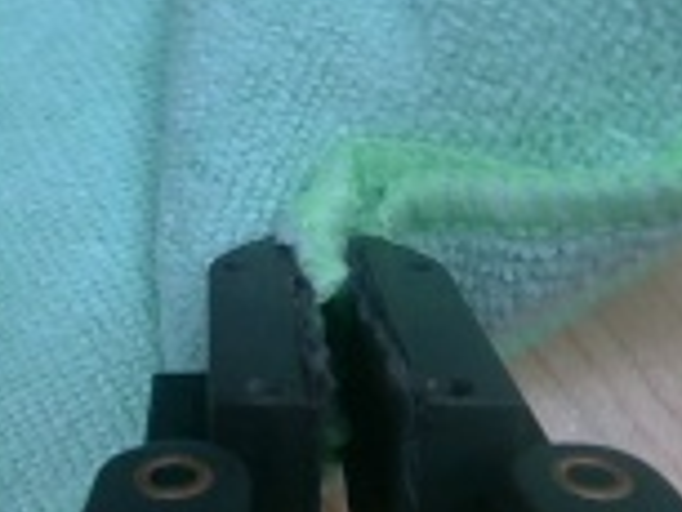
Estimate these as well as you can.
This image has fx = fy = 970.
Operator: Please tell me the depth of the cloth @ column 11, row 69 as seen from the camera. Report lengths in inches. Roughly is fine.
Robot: 5
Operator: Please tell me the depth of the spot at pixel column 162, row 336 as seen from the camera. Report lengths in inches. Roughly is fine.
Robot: 4
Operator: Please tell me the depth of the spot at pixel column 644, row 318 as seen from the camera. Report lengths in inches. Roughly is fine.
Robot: 5
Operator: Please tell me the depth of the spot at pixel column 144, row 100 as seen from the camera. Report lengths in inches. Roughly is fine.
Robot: 5
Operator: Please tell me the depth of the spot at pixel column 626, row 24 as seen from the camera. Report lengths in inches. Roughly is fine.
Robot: 4
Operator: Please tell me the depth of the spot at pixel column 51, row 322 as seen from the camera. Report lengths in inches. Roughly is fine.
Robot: 4
